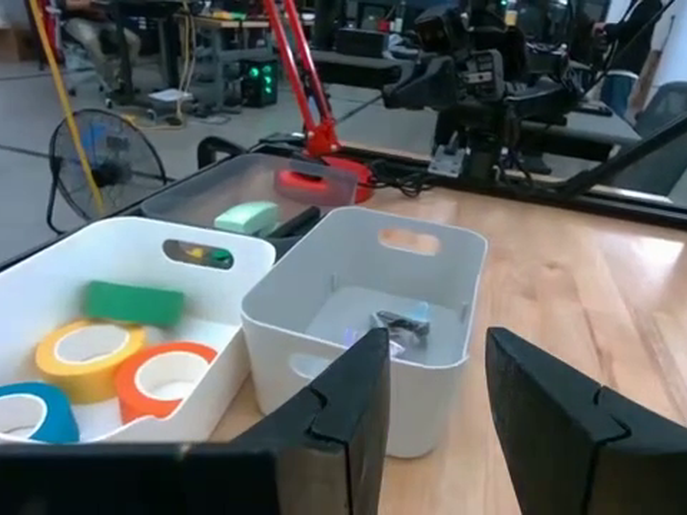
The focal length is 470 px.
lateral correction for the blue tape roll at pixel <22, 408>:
left
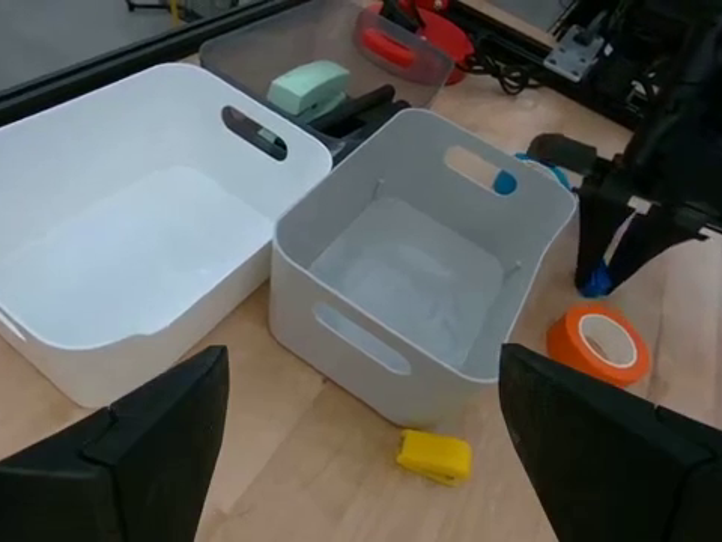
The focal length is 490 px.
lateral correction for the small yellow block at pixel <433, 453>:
right
